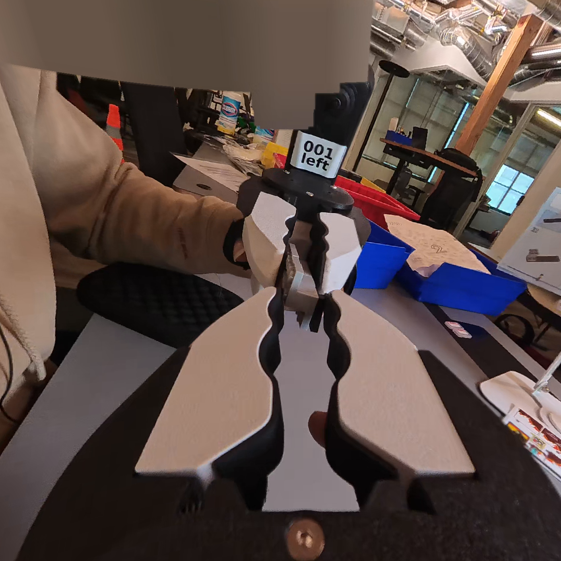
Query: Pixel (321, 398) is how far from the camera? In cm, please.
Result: The distance from the camera to pixel (321, 398) is 32.9 centimeters.
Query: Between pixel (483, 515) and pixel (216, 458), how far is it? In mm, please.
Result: The estimated distance from pixel (483, 515) to pixel (216, 458) is 50 millimeters.
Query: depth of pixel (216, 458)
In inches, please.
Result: From the viewpoint of this photo, pixel (216, 458) is 2.5 inches away.
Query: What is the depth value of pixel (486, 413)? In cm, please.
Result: Pixel (486, 413) sits 6.8 centimeters from the camera.
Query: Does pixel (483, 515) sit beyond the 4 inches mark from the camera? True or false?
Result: false
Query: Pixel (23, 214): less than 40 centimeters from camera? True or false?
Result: true
